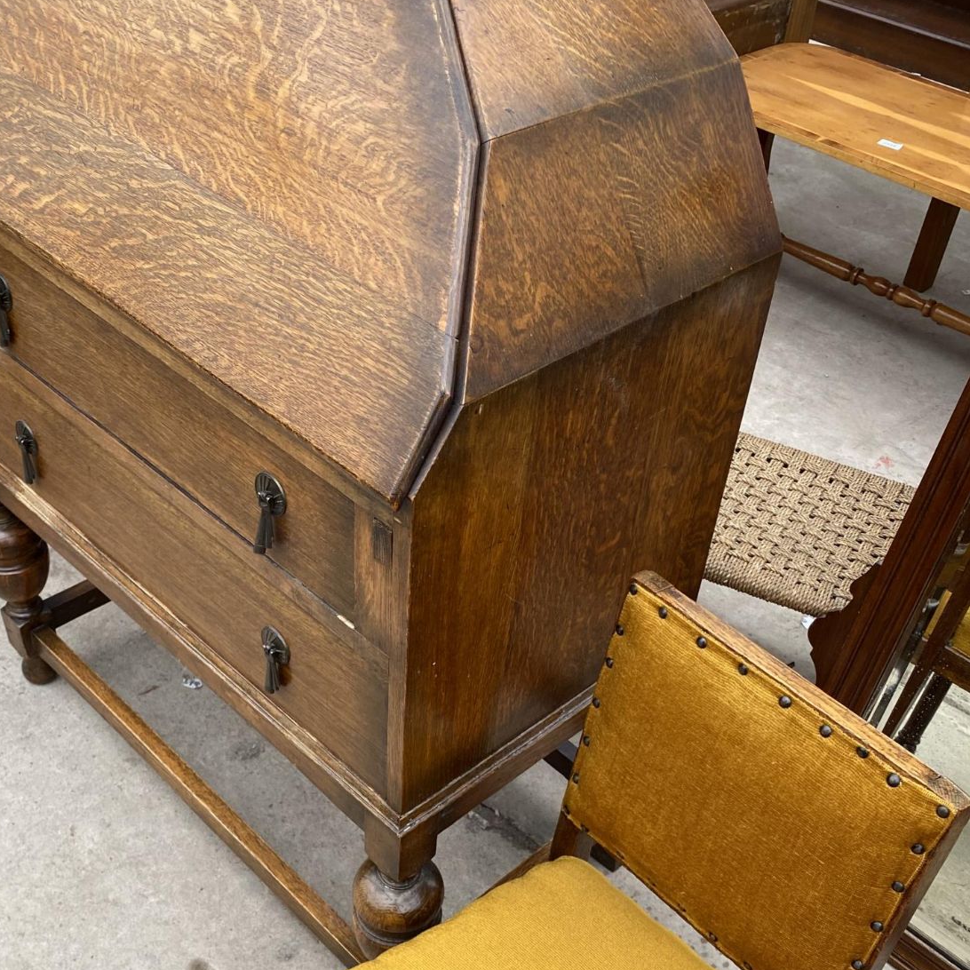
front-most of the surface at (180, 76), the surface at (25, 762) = surface at (180, 76)
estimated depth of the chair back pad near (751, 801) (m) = 1.32
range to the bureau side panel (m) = 1.40
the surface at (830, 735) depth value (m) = 1.25
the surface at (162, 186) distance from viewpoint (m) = 1.36
